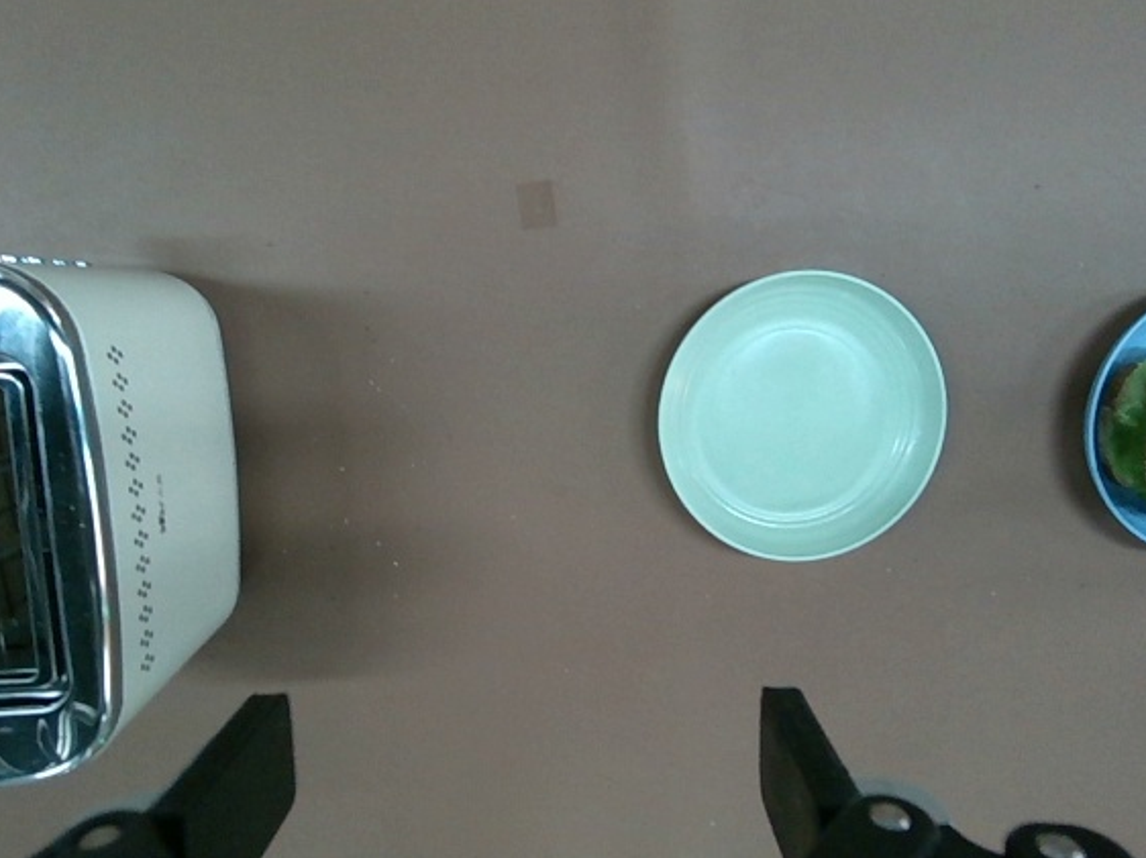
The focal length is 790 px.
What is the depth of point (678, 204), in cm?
53.1
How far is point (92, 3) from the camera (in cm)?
49.1
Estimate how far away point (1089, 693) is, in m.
0.598
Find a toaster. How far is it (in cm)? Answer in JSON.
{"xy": [82, 508], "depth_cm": 35.6}
